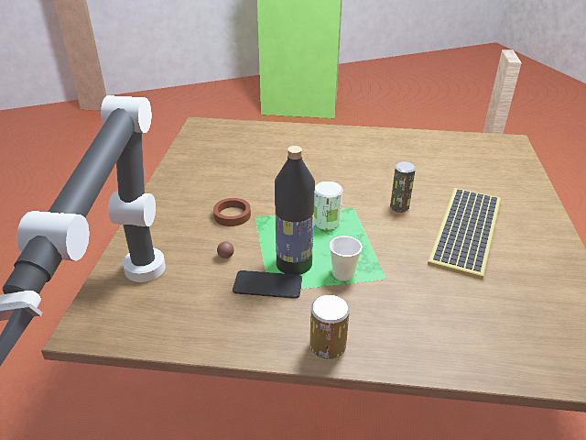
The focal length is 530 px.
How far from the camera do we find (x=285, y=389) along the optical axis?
1737 mm

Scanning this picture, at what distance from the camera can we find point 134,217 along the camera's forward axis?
3.724ft

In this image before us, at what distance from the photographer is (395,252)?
132.7 cm

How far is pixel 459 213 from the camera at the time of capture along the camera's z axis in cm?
143.6

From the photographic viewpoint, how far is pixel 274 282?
4.015 ft

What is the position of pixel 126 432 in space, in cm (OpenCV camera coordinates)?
(-50.2, 64.0, 161.1)

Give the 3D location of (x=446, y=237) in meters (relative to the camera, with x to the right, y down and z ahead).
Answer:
(0.388, 0.045, 1.348)

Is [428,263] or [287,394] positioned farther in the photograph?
[287,394]

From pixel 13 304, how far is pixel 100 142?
358 mm

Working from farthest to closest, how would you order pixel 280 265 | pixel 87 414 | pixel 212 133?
pixel 212 133
pixel 87 414
pixel 280 265

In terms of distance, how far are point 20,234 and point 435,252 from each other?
909 mm

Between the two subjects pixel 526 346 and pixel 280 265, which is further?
pixel 280 265

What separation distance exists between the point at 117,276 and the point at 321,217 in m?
0.520

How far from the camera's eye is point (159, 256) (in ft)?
4.128

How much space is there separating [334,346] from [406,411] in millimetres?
782

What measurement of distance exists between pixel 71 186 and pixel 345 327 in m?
0.553

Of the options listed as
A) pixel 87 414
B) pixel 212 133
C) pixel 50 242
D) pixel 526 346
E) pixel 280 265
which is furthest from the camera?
pixel 212 133

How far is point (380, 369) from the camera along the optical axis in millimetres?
1037

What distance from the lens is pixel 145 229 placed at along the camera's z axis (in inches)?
46.56

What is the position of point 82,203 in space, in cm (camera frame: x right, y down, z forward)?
(-34.3, -2.8, 87.2)

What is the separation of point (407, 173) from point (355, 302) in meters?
0.400

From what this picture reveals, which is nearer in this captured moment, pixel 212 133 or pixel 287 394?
pixel 287 394

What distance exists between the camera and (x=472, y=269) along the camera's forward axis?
49.37 inches
